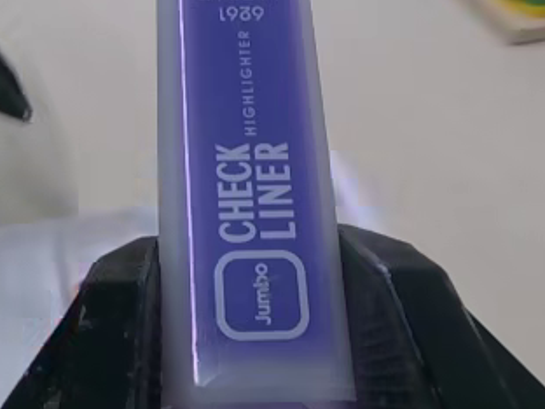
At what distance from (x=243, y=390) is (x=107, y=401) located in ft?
0.08

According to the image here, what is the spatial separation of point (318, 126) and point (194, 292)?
3.1cm

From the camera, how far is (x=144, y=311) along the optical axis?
7.6cm

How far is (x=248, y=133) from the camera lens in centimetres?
9.7

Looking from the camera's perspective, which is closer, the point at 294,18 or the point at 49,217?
the point at 294,18

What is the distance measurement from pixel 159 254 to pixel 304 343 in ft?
0.07

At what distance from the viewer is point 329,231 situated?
0.09m

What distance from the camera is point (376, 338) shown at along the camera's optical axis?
81mm

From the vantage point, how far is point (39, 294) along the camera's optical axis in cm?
28.6

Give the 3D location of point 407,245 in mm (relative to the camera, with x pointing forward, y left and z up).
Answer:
(91, -17, -5)

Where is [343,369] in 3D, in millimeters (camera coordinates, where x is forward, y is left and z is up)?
(88, -8, -20)

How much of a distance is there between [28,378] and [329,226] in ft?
0.15

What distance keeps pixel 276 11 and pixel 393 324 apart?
5.4 cm

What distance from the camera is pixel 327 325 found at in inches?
3.49

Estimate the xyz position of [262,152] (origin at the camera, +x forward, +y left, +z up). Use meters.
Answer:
(0.096, 0.002, 0.007)

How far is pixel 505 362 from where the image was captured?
0.07 meters

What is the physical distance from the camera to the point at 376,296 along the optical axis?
0.267 feet

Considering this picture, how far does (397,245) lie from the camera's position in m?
0.09

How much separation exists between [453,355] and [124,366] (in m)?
0.03
